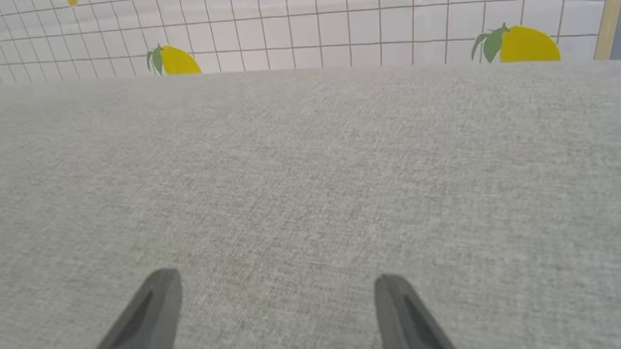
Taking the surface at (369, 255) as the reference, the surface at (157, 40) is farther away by 76.9 centimeters.
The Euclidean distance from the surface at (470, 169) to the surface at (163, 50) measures 84.0 centimeters.
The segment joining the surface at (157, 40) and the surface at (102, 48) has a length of 13.7 centimeters.
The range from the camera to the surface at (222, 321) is 12.9 centimeters.
